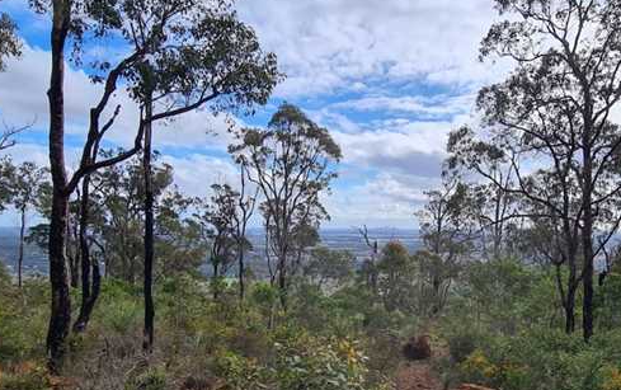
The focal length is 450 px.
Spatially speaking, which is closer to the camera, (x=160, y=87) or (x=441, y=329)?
(x=160, y=87)

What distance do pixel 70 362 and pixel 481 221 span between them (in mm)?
16130

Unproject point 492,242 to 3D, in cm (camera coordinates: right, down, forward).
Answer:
(1057, 275, 2493)

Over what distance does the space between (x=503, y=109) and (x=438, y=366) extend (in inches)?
280

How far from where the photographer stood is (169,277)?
15.3 metres

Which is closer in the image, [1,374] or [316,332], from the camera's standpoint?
[1,374]

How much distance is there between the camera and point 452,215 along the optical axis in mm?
23396

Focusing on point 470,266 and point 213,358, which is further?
point 470,266

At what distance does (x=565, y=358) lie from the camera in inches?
268

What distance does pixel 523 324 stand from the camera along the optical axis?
12.0 m

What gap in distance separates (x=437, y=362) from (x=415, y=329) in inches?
153

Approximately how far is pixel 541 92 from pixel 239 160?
13864 mm

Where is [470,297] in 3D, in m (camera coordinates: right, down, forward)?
(6.10, 3.91, 16.16)

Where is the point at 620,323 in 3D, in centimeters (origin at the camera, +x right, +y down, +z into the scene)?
(911, 374, 1188)

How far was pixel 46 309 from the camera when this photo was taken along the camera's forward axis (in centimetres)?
1020

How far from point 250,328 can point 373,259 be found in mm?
16841

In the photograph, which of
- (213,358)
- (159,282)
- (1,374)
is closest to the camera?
(1,374)

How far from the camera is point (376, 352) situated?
1087cm

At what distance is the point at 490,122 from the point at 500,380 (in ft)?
24.8

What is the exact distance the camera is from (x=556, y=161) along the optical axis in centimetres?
1243

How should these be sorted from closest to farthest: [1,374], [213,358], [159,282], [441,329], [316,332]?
[1,374]
[213,358]
[316,332]
[441,329]
[159,282]

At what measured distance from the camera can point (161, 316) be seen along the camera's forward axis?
1142 cm

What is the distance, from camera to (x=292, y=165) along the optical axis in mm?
21409
